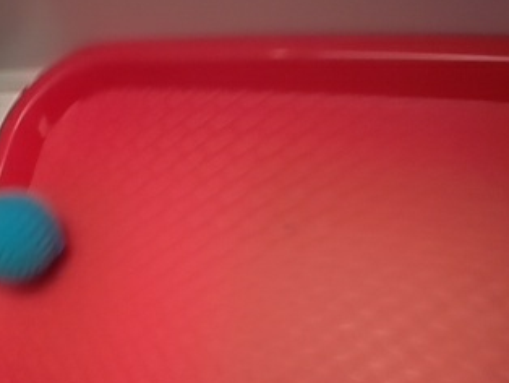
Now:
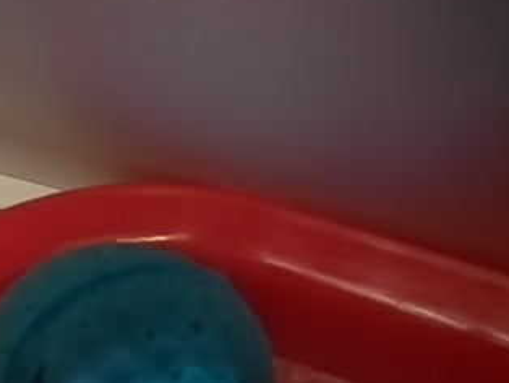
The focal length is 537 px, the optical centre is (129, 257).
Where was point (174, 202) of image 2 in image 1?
[98, 48]
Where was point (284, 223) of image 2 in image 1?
[127, 44]
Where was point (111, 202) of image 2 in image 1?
[81, 53]
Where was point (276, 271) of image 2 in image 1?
[125, 57]
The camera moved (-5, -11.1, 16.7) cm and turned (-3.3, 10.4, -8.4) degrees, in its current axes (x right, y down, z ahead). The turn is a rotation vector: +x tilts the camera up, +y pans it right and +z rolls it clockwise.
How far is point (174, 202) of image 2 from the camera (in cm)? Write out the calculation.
Match in image 1: (98, 48)
Lens distortion: small
Corrected for the turn = (98, 48) rotated by (3.3, -10.4, 8.4) degrees = (32, -3)
Parallax in y = -3 − 202 = -205 px
Pixels from centre = -3 − 257 = -260 px
Depth = (focal length × move down − pixels from centre × move ahead) / parallax = (537 × (-11.1) − (-260) × 16.7) / (-205) = (-5960.7 − (-4342)) / (-205) = -1618.7 / (-205) = 7.9 cm
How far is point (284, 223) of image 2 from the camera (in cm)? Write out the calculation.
Match in image 1: (127, 44)
Lens distortion: small
Corrected for the turn = (127, 44) rotated by (3.3, -10.4, 8.4) degrees = (62, -1)
Parallax in y = -1 − 223 = -224 px
Pixels from centre = -1 − 257 = -258 px
Depth = (focal length × move down − pixels from centre × move ahead) / parallax = (537 × (-11.1) − (-258) × 16.7) / (-224) = (-5960.7 − (-4308.6)) / (-224) = -1652.1 / (-224) = 7.4 cm
